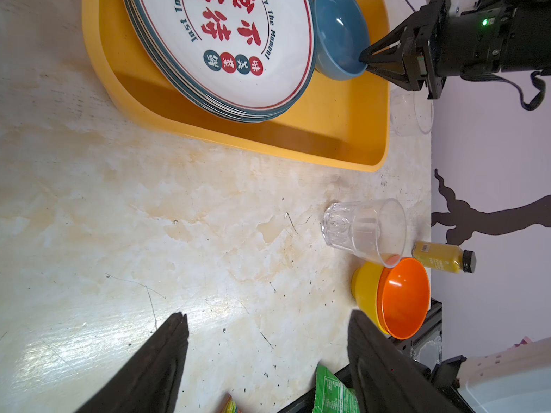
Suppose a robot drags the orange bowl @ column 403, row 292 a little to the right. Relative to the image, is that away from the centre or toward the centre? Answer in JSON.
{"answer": "away from the centre"}
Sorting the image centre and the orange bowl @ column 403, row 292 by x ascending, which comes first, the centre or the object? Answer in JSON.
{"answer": "the centre"}
